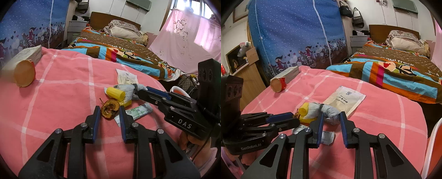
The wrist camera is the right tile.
Pixel (342, 96) appears at a camera distance of 17.2 centimetres.
When pixel (269, 39) and the grey wad at (331, 112) are compared by camera distance, the farther is pixel (269, 39).
Comparing how far pixel (383, 128) and pixel (377, 108) are from the camera, the nearer is pixel (383, 128).
Of pixel (337, 59) and pixel (327, 109), the one sitting further away is pixel (337, 59).
The distance of pixel (327, 109) from the grey wad at (331, 112) is about 0.8 centimetres.
